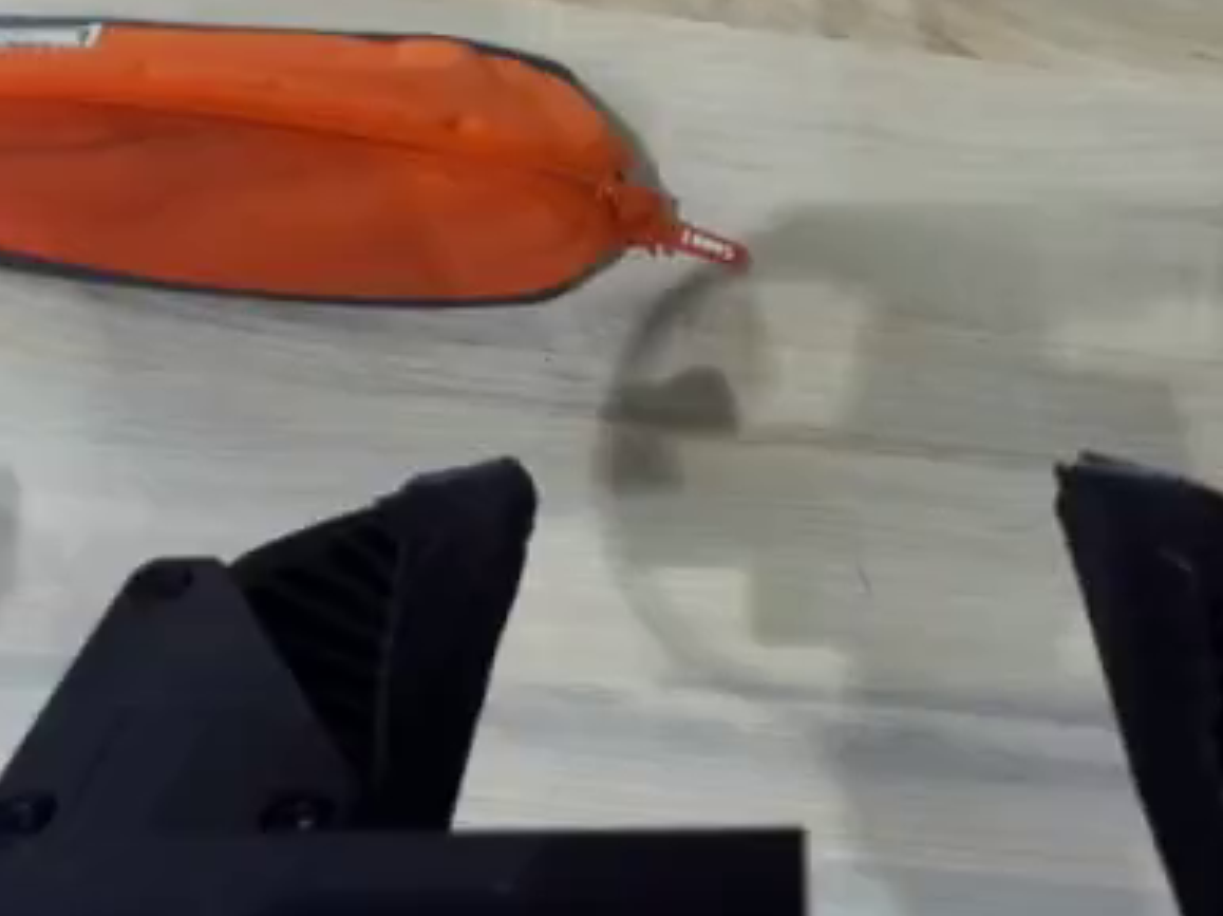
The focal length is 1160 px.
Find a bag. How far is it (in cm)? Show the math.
Location: (248, 160)
Edge pixels: (247, 292), (260, 30)
Span in pixels = √((260 − 247)² + (292 − 30)²) = 262 px
Physical span ≈ 7.5 cm
Distance = focal length × physical span ÷ span in pixels = 1160 × 7.5 ÷ 262 = 33.2 cm
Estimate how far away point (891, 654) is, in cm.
40.4
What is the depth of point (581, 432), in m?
0.39
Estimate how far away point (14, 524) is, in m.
0.39
